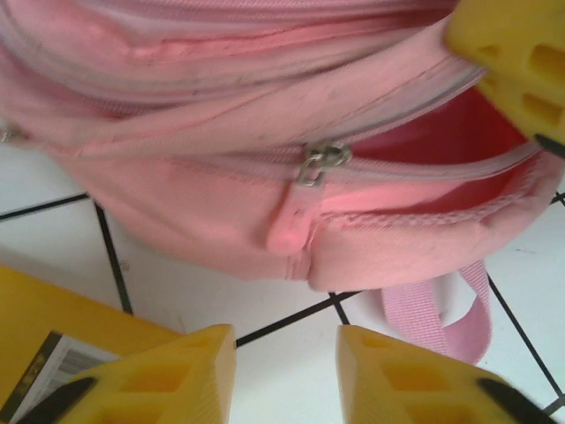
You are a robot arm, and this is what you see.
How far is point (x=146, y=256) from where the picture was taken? It's about 7.0 in away.
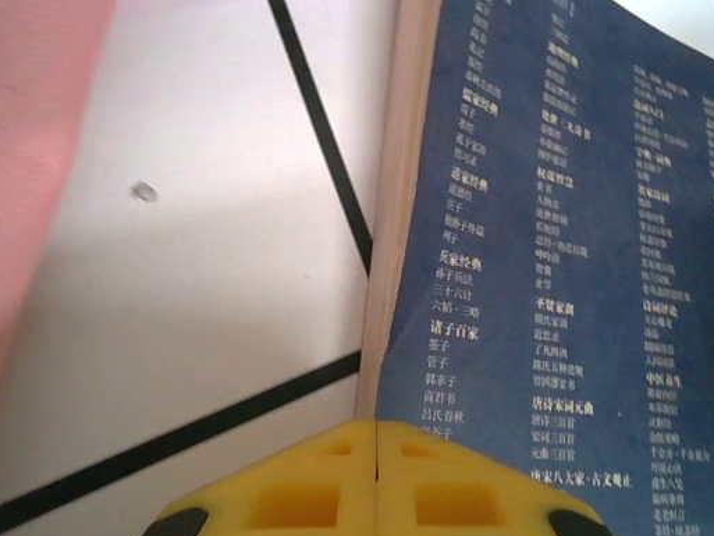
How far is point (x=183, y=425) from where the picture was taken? It's about 3.6 in away.
